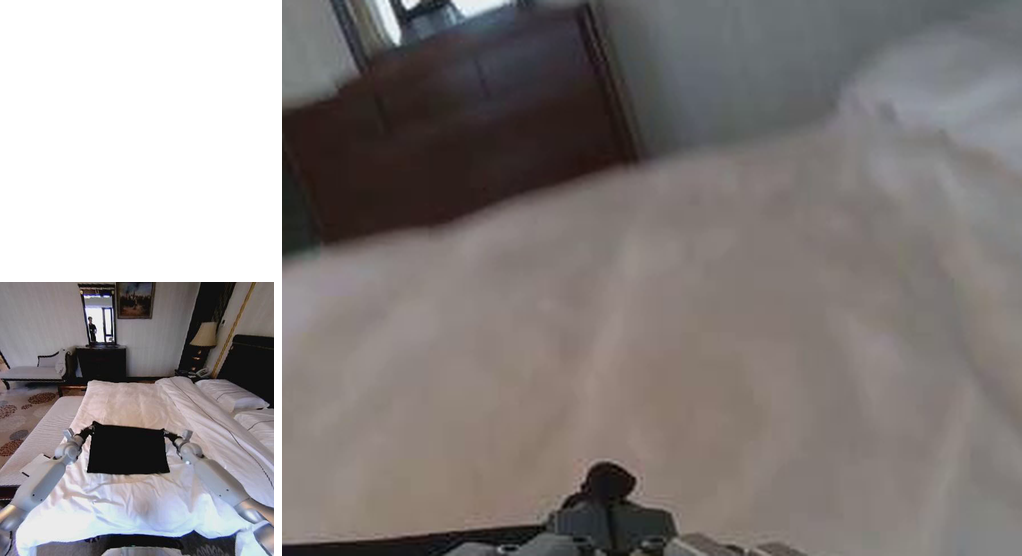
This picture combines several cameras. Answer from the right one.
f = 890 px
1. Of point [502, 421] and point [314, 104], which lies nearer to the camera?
Point [502, 421], I think.
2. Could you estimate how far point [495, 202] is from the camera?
Approximately 294.7 centimeters.
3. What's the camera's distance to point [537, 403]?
Its depth is about 68.0 centimeters.
